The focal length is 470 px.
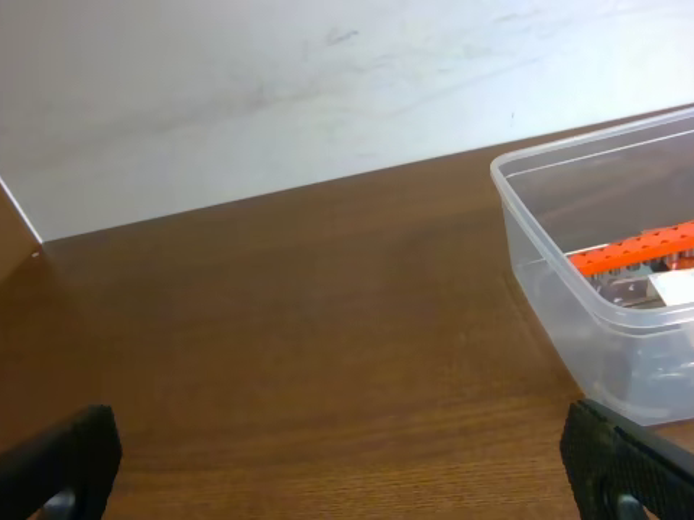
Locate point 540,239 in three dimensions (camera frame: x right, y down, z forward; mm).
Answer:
(105, -11, 256)

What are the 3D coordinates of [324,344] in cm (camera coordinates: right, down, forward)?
(-1.8, 6.8, 37.6)

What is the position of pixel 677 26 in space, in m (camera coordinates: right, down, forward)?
(0.365, -0.258, 0.515)

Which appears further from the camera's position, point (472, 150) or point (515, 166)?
point (472, 150)

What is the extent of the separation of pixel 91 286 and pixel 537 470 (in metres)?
0.520

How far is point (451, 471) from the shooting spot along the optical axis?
26.4 centimetres

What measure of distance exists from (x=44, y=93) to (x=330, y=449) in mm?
578

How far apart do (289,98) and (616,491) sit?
1.851ft

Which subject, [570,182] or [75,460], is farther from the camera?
[570,182]

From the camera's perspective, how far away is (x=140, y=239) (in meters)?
0.639

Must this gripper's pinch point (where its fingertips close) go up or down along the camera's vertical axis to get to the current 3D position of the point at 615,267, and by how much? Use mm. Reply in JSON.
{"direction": "up", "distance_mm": 28}

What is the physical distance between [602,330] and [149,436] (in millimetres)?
309

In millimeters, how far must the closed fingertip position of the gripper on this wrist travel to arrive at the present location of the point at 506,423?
218

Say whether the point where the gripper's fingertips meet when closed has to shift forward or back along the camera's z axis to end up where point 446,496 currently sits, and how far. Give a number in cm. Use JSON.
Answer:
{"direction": "forward", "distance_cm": 15.9}

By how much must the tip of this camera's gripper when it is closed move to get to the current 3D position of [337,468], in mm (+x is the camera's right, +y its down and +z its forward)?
(-4, 93, 189)

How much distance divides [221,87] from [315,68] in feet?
0.389

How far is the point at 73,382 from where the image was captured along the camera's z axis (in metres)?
0.421

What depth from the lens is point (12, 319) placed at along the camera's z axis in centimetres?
54.5

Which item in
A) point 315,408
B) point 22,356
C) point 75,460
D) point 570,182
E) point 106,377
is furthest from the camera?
point 22,356

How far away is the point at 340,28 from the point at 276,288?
1.001 feet

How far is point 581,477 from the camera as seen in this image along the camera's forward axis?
3.49 inches

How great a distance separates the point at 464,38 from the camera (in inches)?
20.85

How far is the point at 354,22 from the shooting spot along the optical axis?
1.726 ft

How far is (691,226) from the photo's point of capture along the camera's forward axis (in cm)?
32.5

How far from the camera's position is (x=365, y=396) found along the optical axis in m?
0.324

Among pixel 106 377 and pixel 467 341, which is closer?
pixel 467 341

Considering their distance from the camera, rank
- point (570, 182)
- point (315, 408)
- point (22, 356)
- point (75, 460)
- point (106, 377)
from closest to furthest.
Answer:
point (75, 460) < point (315, 408) < point (570, 182) < point (106, 377) < point (22, 356)
